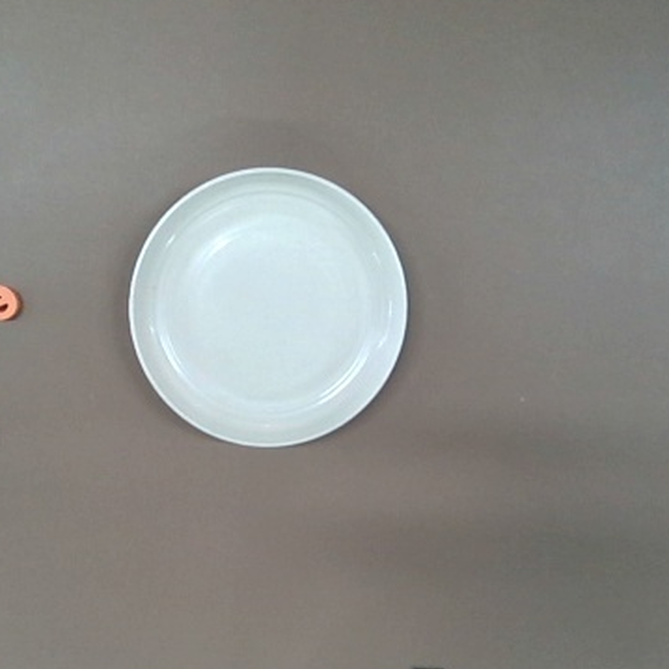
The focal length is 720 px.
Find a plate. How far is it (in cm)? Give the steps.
Position in the image: (267, 302)
Opposite edges: (267, 168), (267, 446)
Apparent size = 446 - 168 = 278 px
Actual size ~ 20.0 cm
Distance from the camera = focal length * actual size / apparent size = 720 * 20.0 / 278 = 51.8 cm
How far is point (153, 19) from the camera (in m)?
0.498
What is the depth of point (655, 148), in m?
0.510
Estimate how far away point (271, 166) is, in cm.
51.9
